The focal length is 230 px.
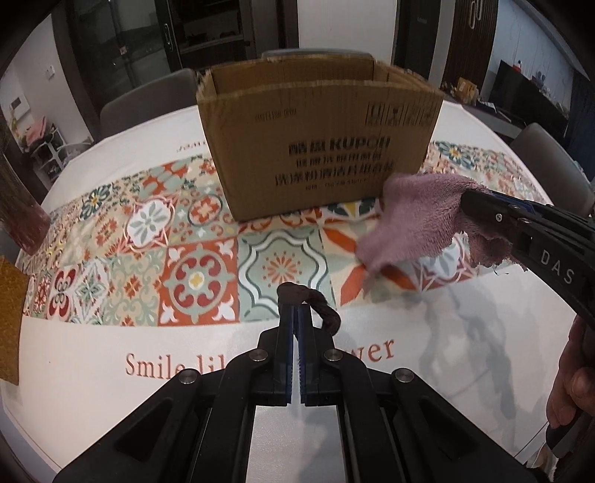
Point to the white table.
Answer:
(112, 401)

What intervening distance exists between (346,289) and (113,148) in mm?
676

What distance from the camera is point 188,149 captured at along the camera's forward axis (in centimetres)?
36.8

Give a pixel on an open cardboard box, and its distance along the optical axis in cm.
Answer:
[320, 148], 19.4 cm

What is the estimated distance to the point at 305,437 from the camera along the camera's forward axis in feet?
0.487

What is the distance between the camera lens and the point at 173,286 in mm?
225

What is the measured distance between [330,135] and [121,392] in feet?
1.113

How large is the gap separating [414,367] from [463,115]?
0.769m

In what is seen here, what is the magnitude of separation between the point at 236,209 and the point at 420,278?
0.699 feet

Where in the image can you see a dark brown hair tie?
[320,303]

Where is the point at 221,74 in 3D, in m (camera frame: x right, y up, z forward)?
(-0.093, 0.226, 0.213)

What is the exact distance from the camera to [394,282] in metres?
0.218

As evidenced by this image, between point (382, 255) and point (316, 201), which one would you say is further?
point (316, 201)

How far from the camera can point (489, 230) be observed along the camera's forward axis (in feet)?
0.382

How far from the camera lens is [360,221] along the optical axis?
260 millimetres

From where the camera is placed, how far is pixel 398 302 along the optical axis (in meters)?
0.207

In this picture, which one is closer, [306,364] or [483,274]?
[306,364]

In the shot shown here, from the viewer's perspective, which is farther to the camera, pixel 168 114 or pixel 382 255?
pixel 168 114

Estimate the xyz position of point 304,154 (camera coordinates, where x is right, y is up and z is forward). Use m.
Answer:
(0.009, 0.091, 0.198)

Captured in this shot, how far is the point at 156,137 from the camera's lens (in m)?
0.422

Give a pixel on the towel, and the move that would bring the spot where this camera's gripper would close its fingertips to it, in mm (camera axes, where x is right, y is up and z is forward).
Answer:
(420,219), offset (102, 62, 33)

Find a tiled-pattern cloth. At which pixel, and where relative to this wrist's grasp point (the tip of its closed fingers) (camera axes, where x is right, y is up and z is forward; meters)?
(197, 274), offset (-0.105, 0.011, 0.101)
